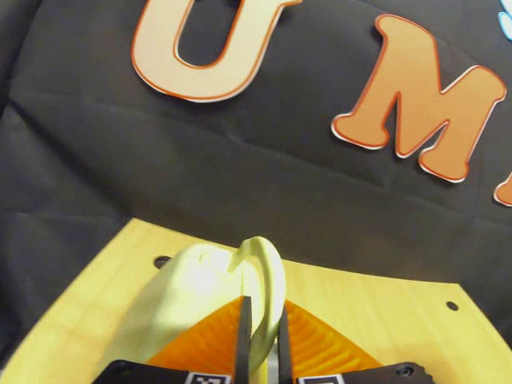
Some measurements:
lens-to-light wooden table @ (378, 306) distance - 23.9 inches
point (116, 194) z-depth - 26.3 inches
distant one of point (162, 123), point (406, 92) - Point (162, 123)
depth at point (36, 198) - 23.8 inches
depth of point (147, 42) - 18.0 inches
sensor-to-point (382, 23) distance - 15.7 inches
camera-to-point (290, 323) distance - 4.6 inches
